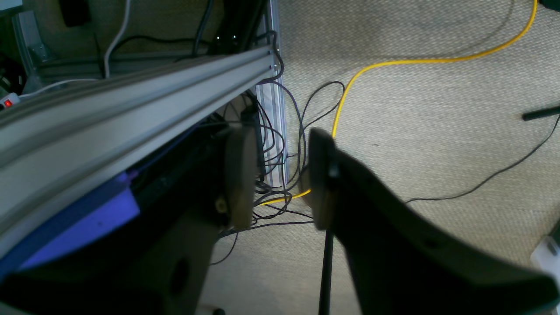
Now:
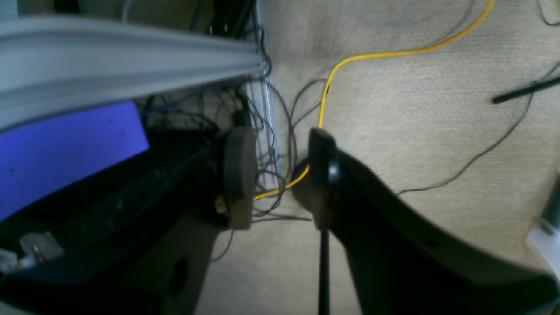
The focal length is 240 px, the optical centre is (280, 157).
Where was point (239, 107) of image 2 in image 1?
[249, 105]
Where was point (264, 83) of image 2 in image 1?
[275, 83]
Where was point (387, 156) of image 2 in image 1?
[400, 164]
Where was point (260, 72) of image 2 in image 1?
[272, 74]
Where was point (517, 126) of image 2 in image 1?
[545, 145]
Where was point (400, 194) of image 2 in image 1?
[409, 202]
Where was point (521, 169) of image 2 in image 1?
[542, 188]
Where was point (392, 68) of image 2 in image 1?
[416, 74]
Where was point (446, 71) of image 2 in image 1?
[476, 82]
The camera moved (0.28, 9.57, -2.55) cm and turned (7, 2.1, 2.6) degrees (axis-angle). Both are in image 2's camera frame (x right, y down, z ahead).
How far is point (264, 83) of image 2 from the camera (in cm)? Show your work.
Same point in image 1: (275, 83)
Lens distortion: small
Corrected for the turn = (275, 83) rotated by (-7, -2.1, -2.6) degrees = (264, 114)
Disparity in y = 114 − 83 = 31 px
Pixels from centre = 114 − 157 = -43 px
Depth = (focal length × move down − pixels from centre × move ahead) / disparity = (240 × 9.57 − (-43) × (-2.55)) / 31 = (2296.8 − 109.65) / 31 = 2187.15 / 31 = 70.6 cm
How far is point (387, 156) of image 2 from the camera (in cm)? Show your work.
Same point in image 1: (400, 164)
Lens distortion: small
Corrected for the turn = (400, 164) rotated by (-7, -2.1, -2.6) degrees = (391, 188)
Disparity in y = 188 − 156 = 32 px
Pixels from centre = 188 − 157 = 31 px
Depth = (focal length × move down − pixels from centre × move ahead) / disparity = (240 × 9.57 − 31 × (-2.55)) / 32 = (2296.8 − (-79.05)) / 32 = 2375.85 / 32 = 74.2 cm
